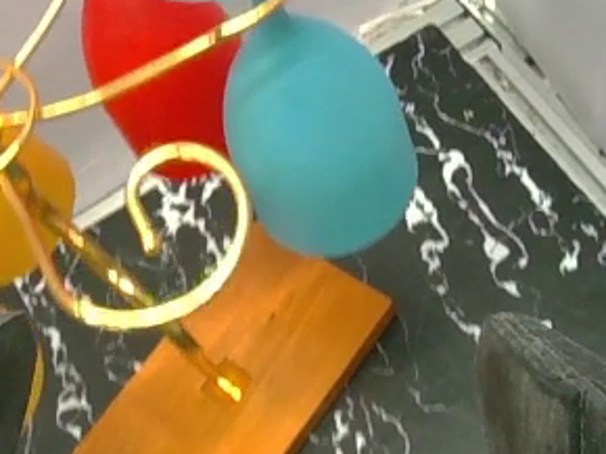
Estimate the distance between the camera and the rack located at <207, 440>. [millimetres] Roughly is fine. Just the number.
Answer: 521
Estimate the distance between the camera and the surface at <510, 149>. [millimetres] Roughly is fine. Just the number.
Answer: 588
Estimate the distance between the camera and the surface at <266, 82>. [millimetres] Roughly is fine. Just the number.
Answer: 313
